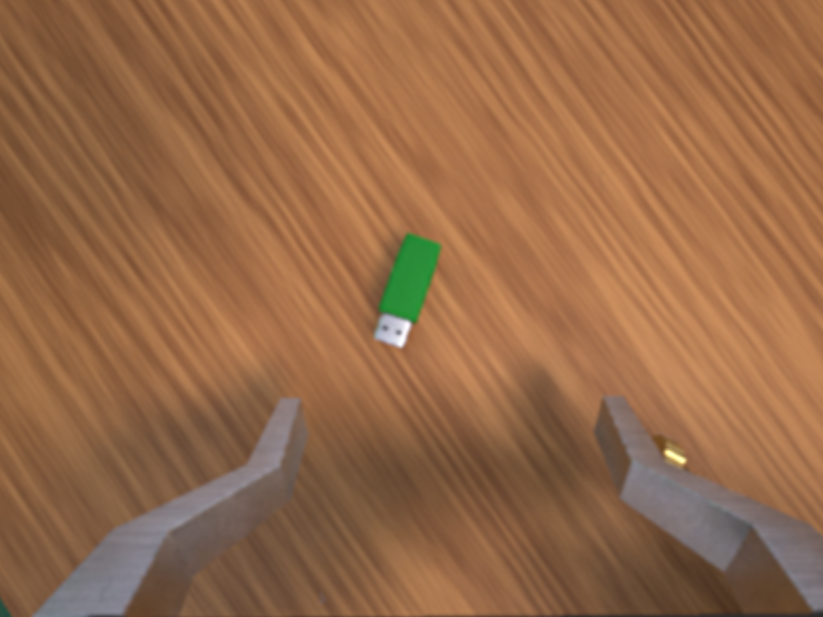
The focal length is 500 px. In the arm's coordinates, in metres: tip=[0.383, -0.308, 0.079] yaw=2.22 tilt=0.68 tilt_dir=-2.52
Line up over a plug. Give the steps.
Plug: at (407, 289)
Spot straight below the gripper: (446, 410)
Gap right in the image ≈ -0.010 m
Gap up in the image ≈ 0.030 m
Image right, in the arm's axes = (cos(yaw), sin(yaw)) = (cos(2.22), sin(2.22)) = (-0.605, 0.797)
Image up, in the arm's axes = (-sin(yaw), cos(yaw)) = (-0.797, -0.605)
Move = gap right × image right + gap up × image up = -0.010 × (-0.605, 0.797) + 0.030 × (-0.797, -0.605) = (-0.018, -0.026) m
Goal = tip + move = (0.383, -0.308) + (-0.018, -0.026) = (0.365, -0.334) m
Length of the move = √((-0.018)² + (-0.026)²) = 0.032 m
Already lined up (within 0.02 m)? 0.032 ≥ 0.02, so no
